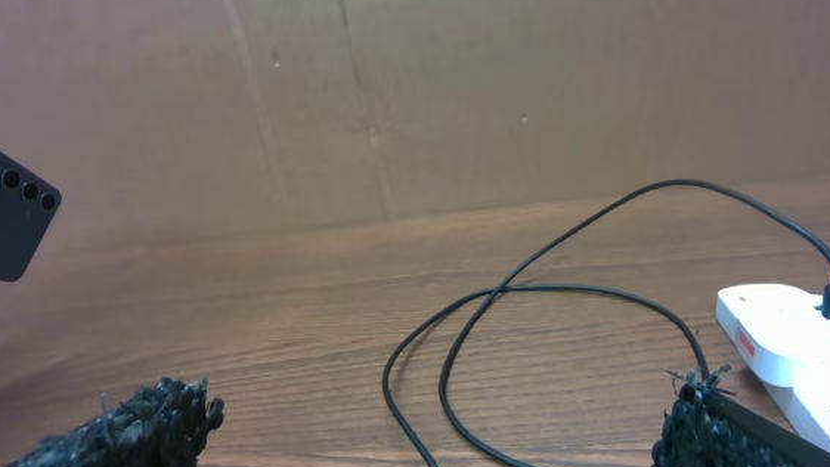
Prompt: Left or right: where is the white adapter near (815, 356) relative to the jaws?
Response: right

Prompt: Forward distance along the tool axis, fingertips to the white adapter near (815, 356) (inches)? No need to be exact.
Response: 5 inches

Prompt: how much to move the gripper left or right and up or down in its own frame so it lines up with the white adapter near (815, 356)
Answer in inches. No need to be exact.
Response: 8 inches right, 4 inches down

